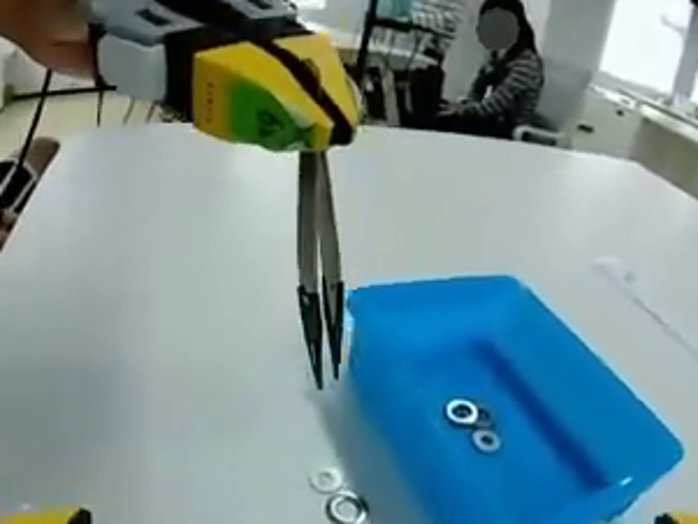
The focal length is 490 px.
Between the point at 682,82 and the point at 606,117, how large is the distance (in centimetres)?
304.2

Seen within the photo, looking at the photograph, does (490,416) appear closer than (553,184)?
Yes

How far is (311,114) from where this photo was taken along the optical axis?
13.0 cm

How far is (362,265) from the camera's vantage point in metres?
0.399

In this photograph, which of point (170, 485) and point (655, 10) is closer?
point (170, 485)

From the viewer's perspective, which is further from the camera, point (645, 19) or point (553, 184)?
point (645, 19)

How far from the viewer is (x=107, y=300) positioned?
31.1 centimetres

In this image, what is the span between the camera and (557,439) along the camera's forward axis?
0.252 m

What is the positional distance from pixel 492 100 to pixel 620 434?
2039 millimetres

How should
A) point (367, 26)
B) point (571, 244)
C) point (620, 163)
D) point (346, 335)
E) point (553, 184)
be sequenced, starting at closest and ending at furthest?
point (346, 335), point (571, 244), point (553, 184), point (620, 163), point (367, 26)

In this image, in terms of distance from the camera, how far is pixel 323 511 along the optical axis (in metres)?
0.202

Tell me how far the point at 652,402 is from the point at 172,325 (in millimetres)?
338

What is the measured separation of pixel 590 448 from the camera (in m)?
0.238

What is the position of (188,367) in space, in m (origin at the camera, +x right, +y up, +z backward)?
(-0.094, -0.060, -0.269)

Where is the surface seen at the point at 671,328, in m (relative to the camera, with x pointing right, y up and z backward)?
(0.302, -0.057, -0.385)

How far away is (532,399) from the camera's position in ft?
0.910

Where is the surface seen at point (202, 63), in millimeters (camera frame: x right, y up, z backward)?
(-44, 59, -133)

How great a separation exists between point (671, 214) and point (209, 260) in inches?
29.63

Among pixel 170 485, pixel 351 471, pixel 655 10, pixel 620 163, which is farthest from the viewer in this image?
pixel 655 10

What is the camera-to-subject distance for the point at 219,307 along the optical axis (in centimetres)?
32.4

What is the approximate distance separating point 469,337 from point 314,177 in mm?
205

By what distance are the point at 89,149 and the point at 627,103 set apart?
10.949ft

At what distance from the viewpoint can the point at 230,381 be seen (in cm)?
26.6
